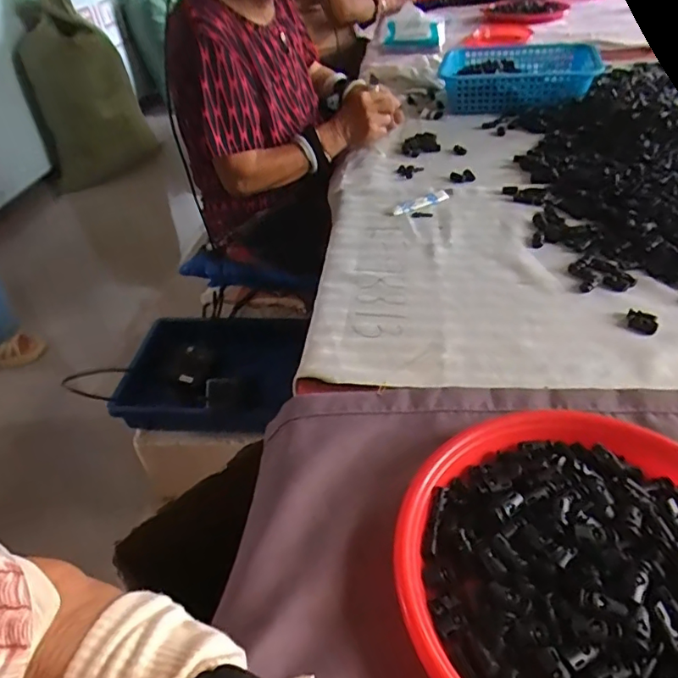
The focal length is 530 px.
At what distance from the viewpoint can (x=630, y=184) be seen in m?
0.728

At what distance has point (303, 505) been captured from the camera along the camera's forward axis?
41.8 centimetres

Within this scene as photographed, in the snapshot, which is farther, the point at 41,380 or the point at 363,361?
the point at 41,380

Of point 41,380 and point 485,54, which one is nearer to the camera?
point 485,54

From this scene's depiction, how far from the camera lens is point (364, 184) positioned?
85.7 cm

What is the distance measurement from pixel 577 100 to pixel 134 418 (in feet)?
3.226

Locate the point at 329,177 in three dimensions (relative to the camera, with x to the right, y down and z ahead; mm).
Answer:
(-19, -307, 1006)

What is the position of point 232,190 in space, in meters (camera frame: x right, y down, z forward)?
(-0.194, -0.272, 0.966)

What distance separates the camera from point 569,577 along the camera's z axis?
1.138 ft

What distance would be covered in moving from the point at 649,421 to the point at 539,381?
99 millimetres

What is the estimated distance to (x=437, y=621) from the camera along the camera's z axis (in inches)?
13.70

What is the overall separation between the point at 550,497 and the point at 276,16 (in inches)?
35.18

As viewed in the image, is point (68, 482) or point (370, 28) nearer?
point (68, 482)

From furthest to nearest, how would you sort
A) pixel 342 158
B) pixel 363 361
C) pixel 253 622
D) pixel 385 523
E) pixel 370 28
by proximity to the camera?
1. pixel 370 28
2. pixel 342 158
3. pixel 363 361
4. pixel 385 523
5. pixel 253 622

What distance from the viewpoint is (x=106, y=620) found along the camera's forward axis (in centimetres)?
26.4

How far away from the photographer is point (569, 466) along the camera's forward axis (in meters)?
0.409

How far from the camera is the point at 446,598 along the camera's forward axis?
1.176ft

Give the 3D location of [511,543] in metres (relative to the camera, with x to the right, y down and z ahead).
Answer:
(0.120, 0.142, 0.367)

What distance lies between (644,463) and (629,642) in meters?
0.149

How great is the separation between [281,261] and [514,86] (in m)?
0.581

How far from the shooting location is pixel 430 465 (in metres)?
0.417

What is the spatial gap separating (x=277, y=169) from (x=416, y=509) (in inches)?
28.40

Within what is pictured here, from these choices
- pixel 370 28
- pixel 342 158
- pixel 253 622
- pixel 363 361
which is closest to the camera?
pixel 253 622
